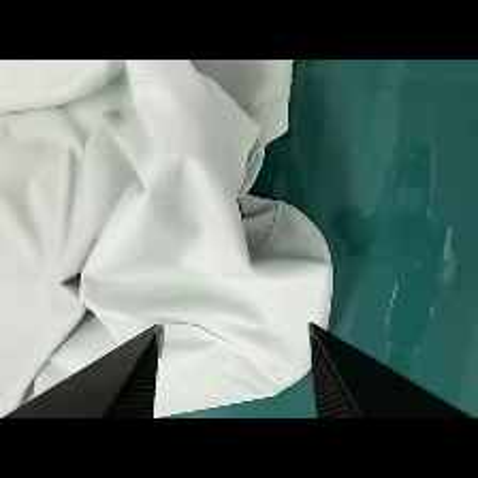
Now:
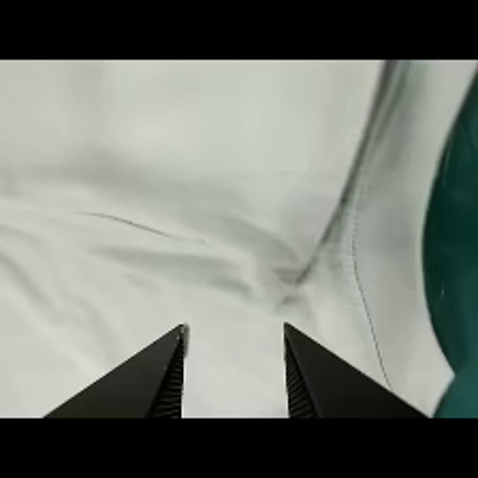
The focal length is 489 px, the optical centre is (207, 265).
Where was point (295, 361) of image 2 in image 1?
on the gripper
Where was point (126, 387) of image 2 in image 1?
on the gripper
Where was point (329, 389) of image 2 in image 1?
on the gripper
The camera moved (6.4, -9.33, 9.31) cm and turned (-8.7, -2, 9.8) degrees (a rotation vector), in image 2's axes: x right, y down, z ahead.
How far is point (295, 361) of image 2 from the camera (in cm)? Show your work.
Same point in image 1: it moves with the camera, so can't triangulate
Depth ≈ 15.7 cm
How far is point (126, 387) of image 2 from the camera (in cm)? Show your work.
Same point in image 1: it moves with the camera, so can't triangulate
Depth ≈ 11.7 cm
